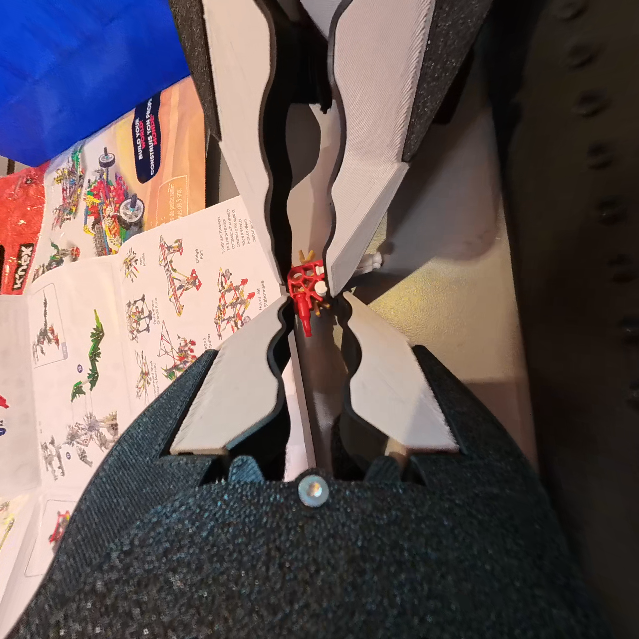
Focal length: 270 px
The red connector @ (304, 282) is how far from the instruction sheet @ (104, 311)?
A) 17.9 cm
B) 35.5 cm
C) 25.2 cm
A) 17.9 cm
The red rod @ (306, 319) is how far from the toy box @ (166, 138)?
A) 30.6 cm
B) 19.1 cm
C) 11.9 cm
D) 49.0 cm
B) 19.1 cm
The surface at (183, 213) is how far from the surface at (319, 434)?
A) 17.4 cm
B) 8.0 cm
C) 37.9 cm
A) 17.4 cm
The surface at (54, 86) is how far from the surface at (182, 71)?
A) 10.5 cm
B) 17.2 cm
A) 10.5 cm
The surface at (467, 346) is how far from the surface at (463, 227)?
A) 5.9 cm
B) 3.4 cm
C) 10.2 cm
A) 5.9 cm
